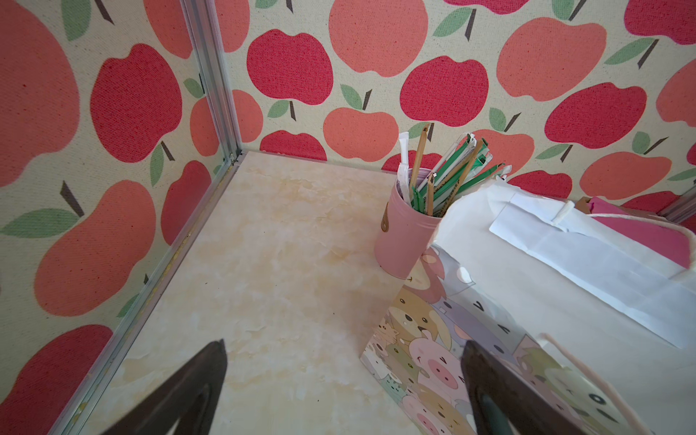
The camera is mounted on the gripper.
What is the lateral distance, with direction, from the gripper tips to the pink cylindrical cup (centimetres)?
right by 10.2 centimetres
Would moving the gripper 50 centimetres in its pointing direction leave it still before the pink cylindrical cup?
no
